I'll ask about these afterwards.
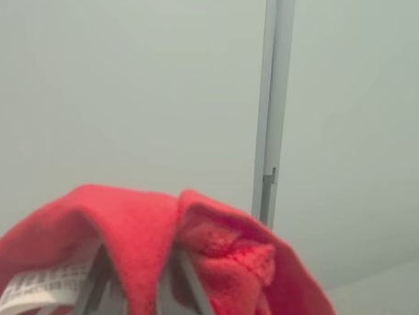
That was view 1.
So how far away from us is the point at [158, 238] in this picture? about 9 centimetres
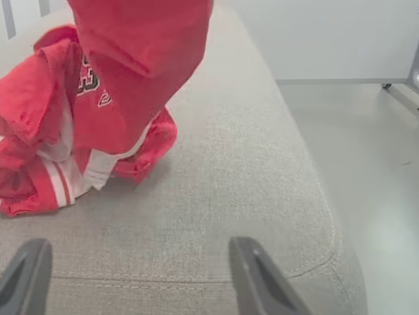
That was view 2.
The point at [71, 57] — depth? about 34 centimetres
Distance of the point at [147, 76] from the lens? about 26 centimetres
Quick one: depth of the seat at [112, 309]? about 31 centimetres
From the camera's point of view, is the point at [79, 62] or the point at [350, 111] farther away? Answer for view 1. the point at [350, 111]
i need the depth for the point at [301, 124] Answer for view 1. about 99 centimetres
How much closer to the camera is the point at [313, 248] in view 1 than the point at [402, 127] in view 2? 25 centimetres
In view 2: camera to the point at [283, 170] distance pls about 43 centimetres
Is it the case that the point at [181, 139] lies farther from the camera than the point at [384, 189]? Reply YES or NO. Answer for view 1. NO
